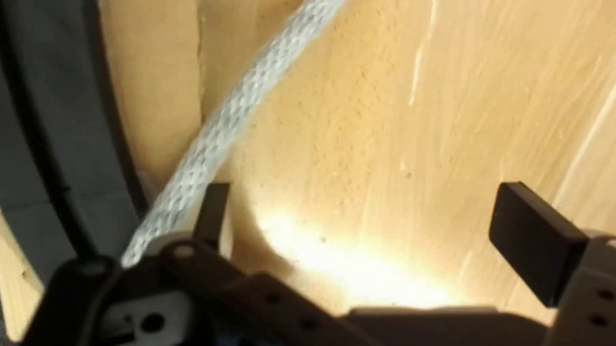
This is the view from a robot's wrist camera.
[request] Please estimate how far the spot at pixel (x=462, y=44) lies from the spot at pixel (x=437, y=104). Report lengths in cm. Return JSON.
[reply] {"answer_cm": 3.8}
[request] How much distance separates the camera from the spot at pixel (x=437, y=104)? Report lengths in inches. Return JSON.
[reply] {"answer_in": 11.9}
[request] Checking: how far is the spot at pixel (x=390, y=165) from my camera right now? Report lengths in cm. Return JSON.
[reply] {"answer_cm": 32.0}
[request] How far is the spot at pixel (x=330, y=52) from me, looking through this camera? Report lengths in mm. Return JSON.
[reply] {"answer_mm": 285}
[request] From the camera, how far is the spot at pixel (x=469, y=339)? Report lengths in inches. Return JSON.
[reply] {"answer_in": 3.5}
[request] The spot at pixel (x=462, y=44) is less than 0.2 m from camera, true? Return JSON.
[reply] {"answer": false}
